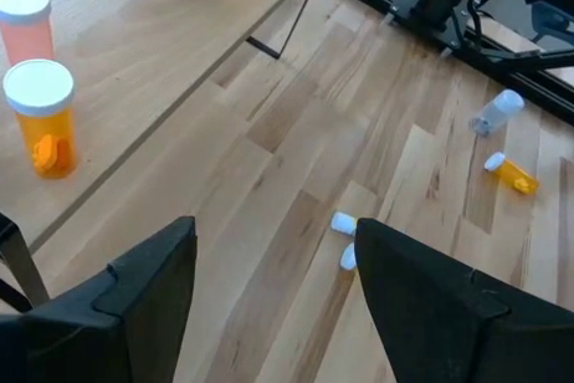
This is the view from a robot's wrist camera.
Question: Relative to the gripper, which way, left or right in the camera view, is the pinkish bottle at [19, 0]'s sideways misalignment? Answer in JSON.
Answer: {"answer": "left"}

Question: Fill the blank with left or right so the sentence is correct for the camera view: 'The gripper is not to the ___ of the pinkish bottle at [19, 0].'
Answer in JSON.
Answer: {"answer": "left"}

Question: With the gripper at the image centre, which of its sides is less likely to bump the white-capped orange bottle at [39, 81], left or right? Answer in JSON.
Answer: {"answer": "right"}

